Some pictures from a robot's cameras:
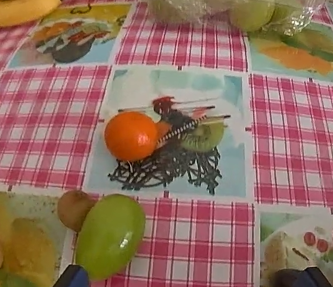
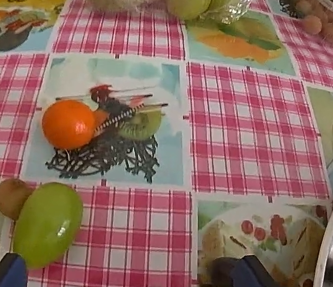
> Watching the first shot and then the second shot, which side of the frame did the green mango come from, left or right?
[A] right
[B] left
A
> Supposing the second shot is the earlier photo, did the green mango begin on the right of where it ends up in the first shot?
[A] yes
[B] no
B
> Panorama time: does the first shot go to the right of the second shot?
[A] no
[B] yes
A
